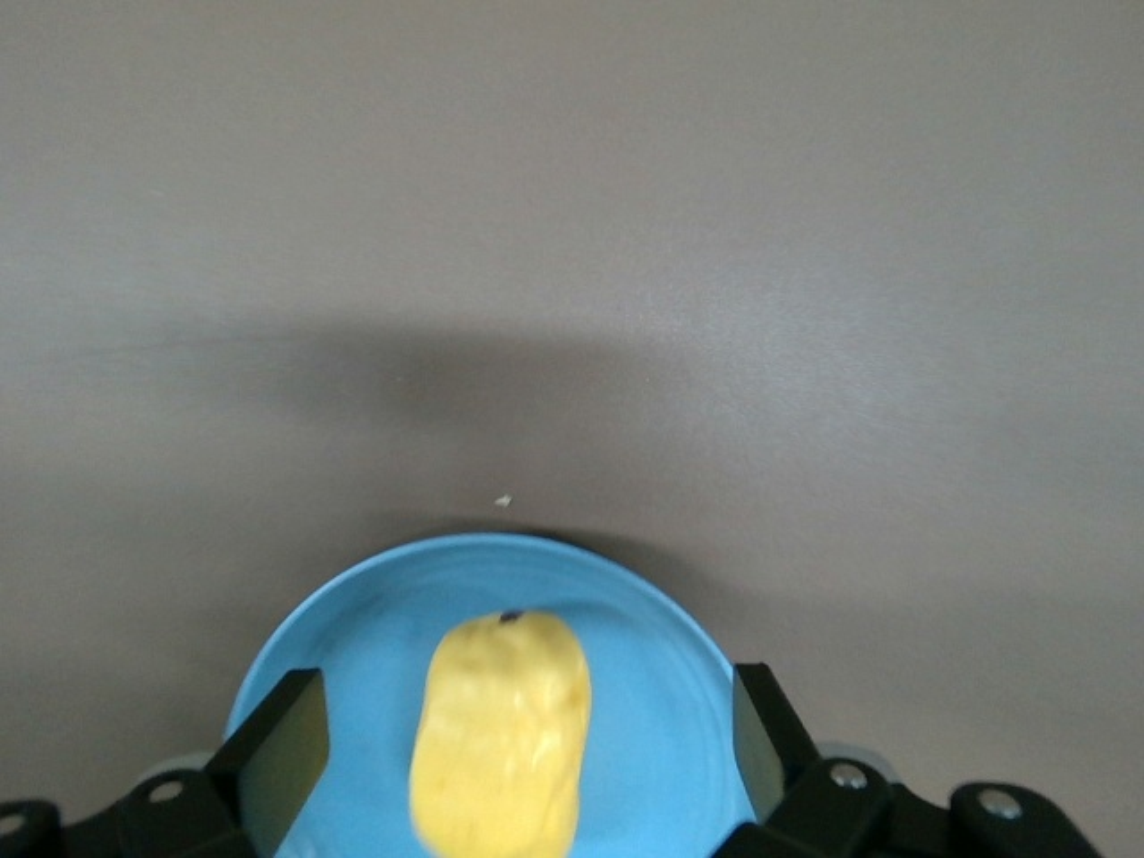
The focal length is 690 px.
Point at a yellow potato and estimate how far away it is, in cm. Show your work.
Location: (503, 733)
Edges: (419, 726), (584, 745)
Apparent size = sqrt((584 - 419)^2 + (745 - 726)^2) = 166 px
True size ≈ 5.3 cm
Depth = focal length * true size / apparent size = 690 * 5.3 / 166 = 22.0 cm
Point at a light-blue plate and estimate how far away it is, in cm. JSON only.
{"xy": [662, 787], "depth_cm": 25.7}
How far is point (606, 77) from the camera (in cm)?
24.7
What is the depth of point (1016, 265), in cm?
24.3
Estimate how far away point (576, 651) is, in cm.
23.7
